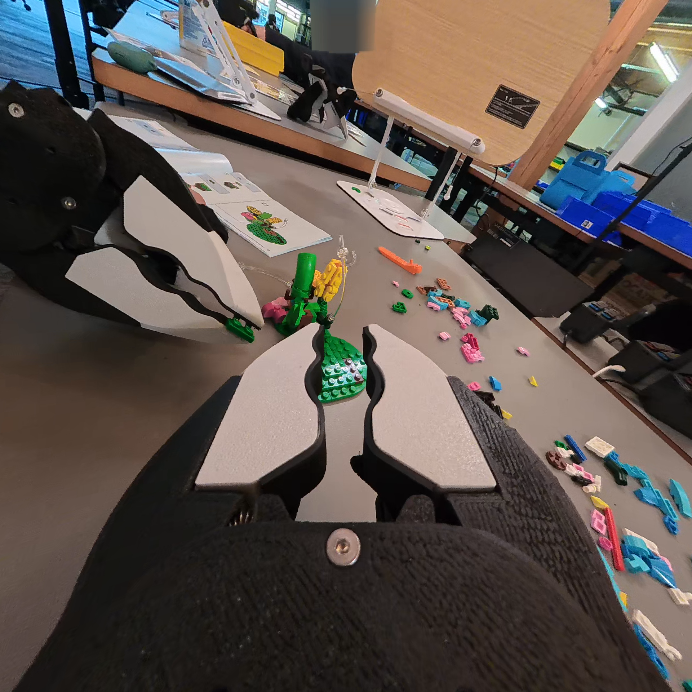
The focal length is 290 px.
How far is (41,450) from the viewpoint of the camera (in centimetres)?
13.2

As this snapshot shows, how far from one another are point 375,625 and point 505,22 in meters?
0.70

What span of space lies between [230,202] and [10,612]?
15.43 inches

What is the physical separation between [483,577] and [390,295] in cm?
32.7

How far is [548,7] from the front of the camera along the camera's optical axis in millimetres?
420

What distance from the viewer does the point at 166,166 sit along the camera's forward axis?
143mm

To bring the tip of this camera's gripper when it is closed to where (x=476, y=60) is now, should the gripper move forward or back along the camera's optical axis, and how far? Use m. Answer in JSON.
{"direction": "forward", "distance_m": 0.317}

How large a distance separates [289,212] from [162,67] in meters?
0.41

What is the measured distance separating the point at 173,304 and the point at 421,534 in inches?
6.07

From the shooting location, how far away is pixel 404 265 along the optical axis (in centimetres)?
42.2

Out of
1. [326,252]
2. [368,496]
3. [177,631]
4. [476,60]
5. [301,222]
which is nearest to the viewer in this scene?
[177,631]

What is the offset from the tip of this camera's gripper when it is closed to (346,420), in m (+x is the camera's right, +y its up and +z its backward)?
(0.001, -0.060, -0.058)

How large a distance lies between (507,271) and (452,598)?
66.6 cm

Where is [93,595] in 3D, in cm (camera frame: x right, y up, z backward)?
(-4.1, -4.1, -4.8)

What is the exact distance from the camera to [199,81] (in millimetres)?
528

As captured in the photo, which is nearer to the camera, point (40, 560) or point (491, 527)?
point (491, 527)

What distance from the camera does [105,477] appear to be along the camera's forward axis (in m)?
0.13

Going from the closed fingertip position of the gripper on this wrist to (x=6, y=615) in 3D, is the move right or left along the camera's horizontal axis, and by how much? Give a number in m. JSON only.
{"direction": "left", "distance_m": 0.114}

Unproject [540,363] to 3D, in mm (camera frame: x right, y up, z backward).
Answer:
(248, -22, -370)

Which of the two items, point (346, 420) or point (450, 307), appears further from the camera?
point (450, 307)

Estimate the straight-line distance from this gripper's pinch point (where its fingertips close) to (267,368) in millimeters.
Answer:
55

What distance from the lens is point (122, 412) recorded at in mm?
155

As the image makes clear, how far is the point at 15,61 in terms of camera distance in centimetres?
242.4

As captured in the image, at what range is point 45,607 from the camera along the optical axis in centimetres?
10.2

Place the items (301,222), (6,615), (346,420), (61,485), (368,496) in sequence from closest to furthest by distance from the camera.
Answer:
(6,615), (61,485), (368,496), (346,420), (301,222)

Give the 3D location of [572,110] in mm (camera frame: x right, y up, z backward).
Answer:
(1672, 1736, -2139)
